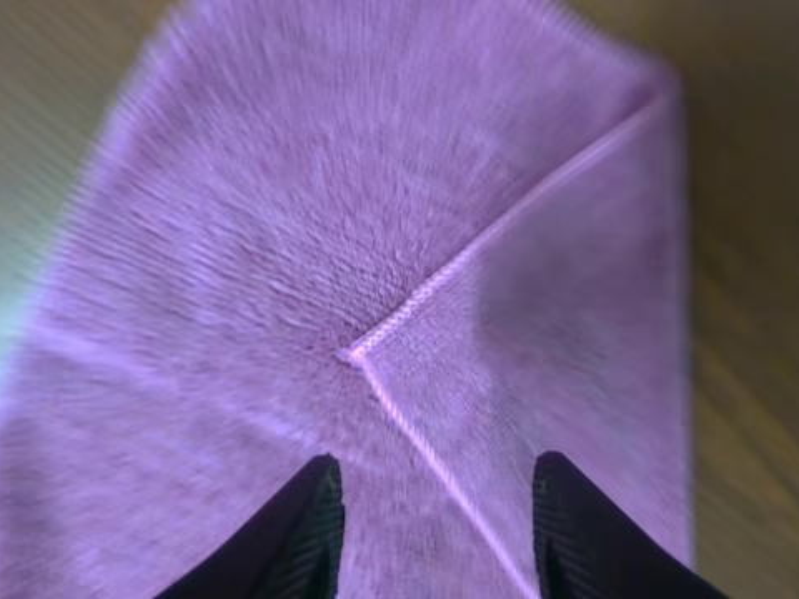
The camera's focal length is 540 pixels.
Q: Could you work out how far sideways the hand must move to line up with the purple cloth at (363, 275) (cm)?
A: left: 2.2 cm
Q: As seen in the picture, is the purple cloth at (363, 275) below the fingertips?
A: no
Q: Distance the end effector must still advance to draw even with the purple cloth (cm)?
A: 8.7 cm
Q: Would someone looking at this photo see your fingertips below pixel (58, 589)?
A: no
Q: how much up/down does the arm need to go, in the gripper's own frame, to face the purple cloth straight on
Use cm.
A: up: 0.6 cm
